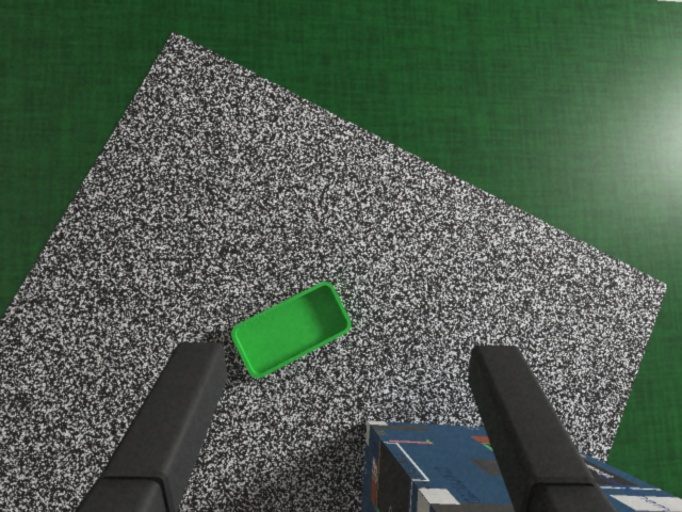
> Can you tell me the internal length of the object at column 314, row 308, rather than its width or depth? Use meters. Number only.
0.06
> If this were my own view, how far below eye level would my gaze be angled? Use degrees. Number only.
80
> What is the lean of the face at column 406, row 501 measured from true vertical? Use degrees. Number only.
0
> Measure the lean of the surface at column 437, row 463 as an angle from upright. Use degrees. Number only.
0
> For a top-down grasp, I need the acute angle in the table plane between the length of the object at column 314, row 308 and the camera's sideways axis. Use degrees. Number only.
27
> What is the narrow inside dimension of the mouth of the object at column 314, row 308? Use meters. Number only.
0.03
